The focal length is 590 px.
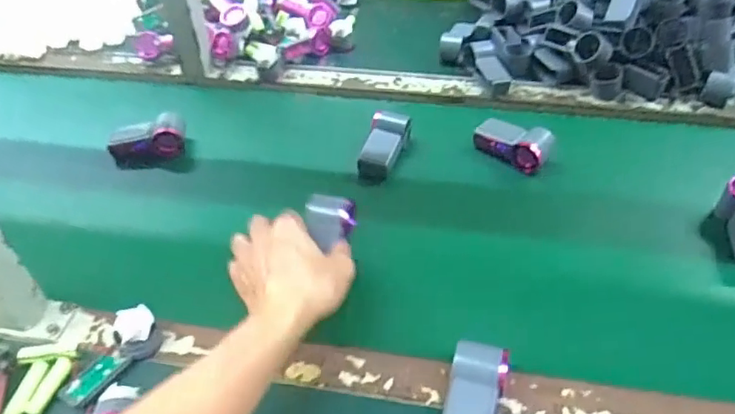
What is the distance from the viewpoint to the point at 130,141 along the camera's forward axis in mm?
729

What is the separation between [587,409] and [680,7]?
25.26 inches

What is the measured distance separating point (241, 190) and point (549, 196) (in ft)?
1.223

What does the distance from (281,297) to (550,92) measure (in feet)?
1.792

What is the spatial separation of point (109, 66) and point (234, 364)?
0.693m

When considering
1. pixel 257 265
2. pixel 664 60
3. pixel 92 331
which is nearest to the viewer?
pixel 257 265

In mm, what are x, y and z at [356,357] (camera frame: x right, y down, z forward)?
(-10, 132, 516)

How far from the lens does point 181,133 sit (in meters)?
0.740

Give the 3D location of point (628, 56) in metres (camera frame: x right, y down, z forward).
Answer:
(0.355, -0.204, 0.800)

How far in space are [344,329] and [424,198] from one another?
180 mm

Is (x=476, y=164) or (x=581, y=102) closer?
(x=476, y=164)

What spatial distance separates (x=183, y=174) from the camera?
2.417 ft

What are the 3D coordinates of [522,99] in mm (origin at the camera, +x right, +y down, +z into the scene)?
(216, -149, 819)

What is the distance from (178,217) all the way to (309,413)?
35.2 centimetres

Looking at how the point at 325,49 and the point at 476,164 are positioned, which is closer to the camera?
the point at 476,164

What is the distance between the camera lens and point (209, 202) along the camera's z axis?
73.6 cm

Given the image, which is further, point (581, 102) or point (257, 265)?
point (581, 102)

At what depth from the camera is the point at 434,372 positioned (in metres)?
0.506

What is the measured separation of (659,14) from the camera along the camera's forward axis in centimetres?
85.8

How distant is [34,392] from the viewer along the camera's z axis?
49.0 centimetres

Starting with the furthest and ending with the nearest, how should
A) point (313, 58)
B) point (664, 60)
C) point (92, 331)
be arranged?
1. point (313, 58)
2. point (664, 60)
3. point (92, 331)

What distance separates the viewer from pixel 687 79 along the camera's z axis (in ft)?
2.638

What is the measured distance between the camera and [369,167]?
0.699 meters
